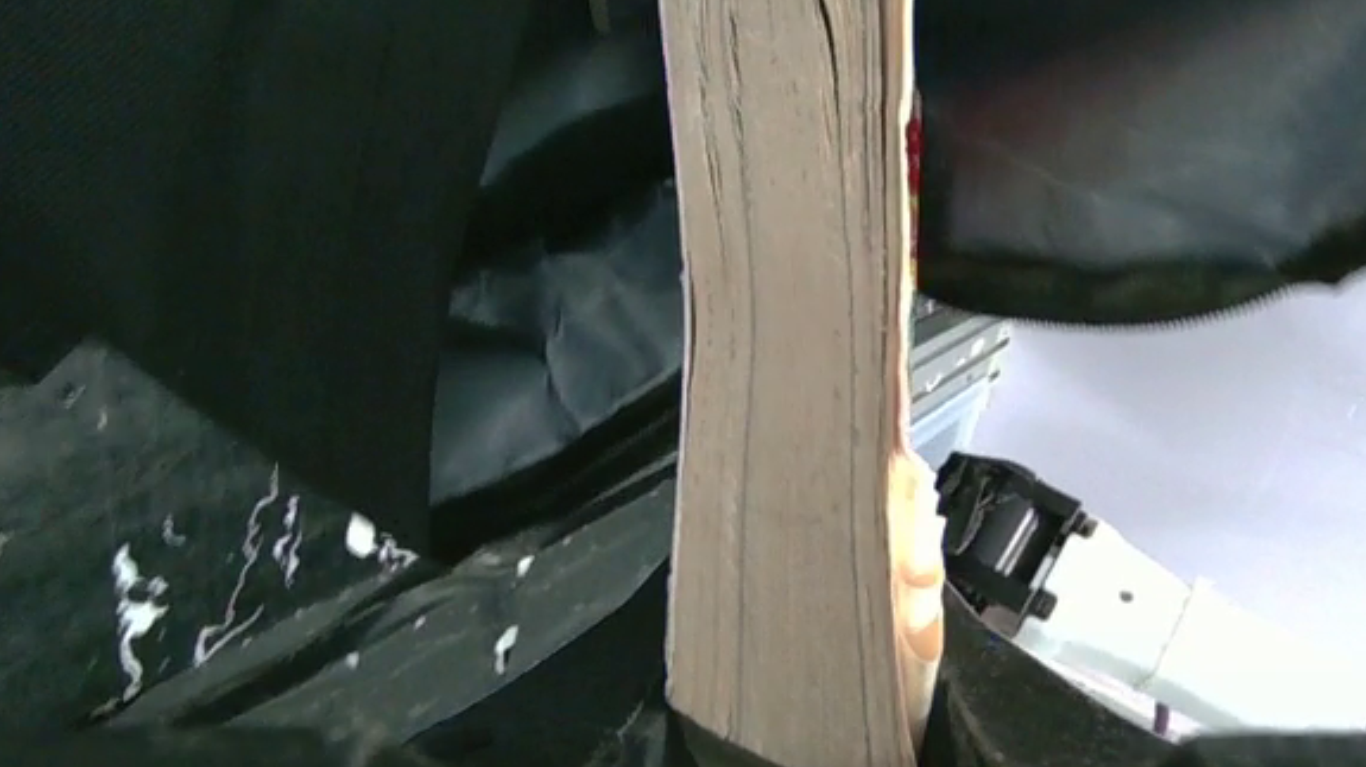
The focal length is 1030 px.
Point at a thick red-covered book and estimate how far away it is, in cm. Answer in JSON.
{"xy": [782, 317], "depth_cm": 9.2}
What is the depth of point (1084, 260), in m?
0.246
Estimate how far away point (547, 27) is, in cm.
28.1
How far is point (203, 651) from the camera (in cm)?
27.0
